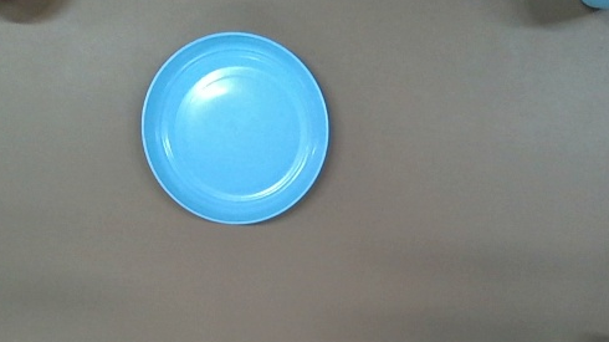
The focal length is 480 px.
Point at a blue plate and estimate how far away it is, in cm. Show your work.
Location: (235, 113)
Edge pixels: (234, 32), (234, 223)
Size in pixels = 223 - 32 = 191 px
Physical size: about 20.0 cm
Depth = focal length * physical size / size in pixels = 480 * 20.0 / 191 = 50.3 cm
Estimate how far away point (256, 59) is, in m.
0.505
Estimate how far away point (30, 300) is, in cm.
58.6
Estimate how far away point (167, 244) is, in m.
0.563
